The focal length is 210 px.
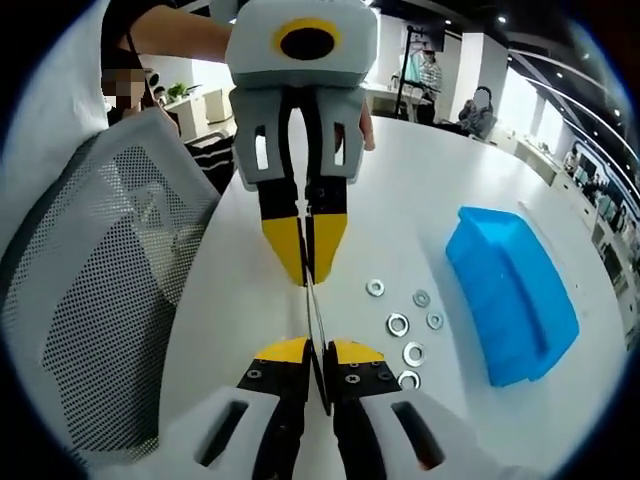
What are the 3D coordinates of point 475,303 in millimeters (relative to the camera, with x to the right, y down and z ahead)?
(135, 51, 144)

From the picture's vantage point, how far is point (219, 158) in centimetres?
63.7

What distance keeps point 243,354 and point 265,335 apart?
2.2cm

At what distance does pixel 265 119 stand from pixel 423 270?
17.7cm

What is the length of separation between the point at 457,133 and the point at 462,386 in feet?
7.654

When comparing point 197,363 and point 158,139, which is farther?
point 158,139

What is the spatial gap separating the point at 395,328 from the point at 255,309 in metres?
0.106

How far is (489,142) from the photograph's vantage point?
225.7cm

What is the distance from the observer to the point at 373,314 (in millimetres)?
151

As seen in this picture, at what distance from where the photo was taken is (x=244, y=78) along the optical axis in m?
0.081

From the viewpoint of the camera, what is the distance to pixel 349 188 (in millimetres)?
266

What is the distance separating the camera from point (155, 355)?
4.85 inches

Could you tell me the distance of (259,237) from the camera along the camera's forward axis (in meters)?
0.201

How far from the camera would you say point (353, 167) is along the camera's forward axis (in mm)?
117

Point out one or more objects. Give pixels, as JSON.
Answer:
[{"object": "tweezers", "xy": [317, 318]}, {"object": "container", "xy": [510, 290]}]

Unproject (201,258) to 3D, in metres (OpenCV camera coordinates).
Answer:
(-0.114, 0.013, 0.179)

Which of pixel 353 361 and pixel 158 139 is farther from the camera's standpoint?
pixel 158 139

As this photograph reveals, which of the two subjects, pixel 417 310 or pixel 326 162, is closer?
pixel 326 162
